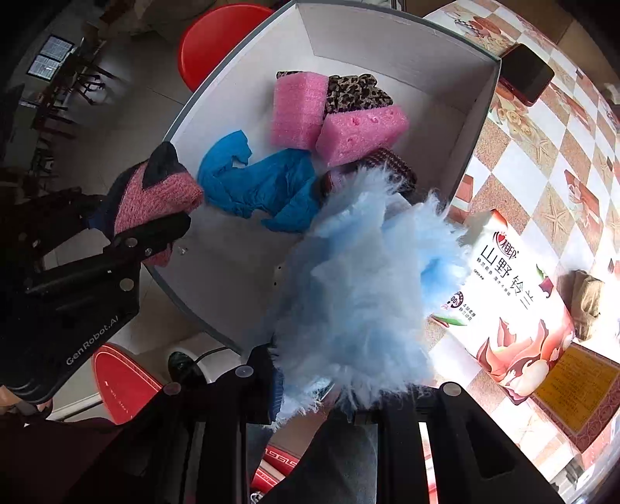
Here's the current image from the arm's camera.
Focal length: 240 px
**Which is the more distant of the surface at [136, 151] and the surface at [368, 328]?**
the surface at [136, 151]

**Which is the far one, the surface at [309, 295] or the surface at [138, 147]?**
the surface at [138, 147]

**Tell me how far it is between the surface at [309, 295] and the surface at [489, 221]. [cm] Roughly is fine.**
approx. 14 centimeters

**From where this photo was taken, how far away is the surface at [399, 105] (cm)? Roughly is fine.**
approx. 20 centimeters

